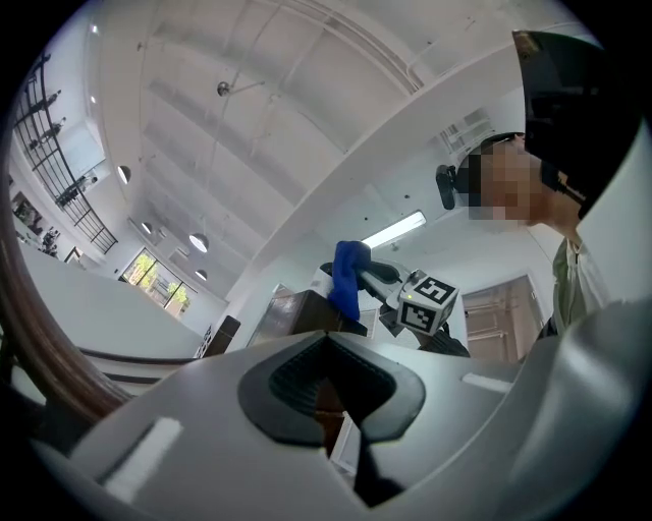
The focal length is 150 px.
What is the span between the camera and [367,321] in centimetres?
258.7

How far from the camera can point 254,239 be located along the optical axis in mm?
4168

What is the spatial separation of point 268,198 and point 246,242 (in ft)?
6.207

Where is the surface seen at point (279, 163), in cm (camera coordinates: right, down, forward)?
(-82.8, -171.1, 243.0)

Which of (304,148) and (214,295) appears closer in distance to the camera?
(304,148)

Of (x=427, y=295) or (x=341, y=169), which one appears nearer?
(x=427, y=295)

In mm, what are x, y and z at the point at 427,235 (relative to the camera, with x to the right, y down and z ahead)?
(1917, -440, 2589)

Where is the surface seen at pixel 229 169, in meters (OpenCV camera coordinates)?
(-2.054, -1.913, 2.697)

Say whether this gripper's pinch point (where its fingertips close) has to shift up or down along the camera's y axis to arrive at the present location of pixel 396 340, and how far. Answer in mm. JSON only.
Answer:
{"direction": "down", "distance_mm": 1112}

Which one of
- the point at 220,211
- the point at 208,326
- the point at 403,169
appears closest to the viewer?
the point at 403,169

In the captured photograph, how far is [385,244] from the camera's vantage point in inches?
84.94

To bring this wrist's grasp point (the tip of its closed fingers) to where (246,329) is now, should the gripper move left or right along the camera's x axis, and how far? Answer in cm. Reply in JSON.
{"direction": "left", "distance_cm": 134.3}

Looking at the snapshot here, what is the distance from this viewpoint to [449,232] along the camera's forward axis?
2.275 metres

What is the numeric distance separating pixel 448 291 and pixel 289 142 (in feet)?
9.269

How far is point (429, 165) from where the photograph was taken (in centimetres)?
172.9

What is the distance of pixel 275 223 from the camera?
357.6 centimetres

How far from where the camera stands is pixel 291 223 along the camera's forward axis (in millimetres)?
1356

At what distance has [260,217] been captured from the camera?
3.532 m

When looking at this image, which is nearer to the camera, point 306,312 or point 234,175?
point 306,312

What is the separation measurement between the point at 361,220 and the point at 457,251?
1804 millimetres

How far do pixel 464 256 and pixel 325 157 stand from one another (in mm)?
2679

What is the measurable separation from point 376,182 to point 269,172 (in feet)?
6.438

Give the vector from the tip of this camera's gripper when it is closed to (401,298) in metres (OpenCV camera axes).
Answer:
(0.113, 0.011, 0.117)

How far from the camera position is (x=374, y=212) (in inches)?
104.96

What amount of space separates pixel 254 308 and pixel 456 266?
3.373 m

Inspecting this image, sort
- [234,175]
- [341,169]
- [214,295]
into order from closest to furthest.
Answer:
1. [341,169]
2. [234,175]
3. [214,295]

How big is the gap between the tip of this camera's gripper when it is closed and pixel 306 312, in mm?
97
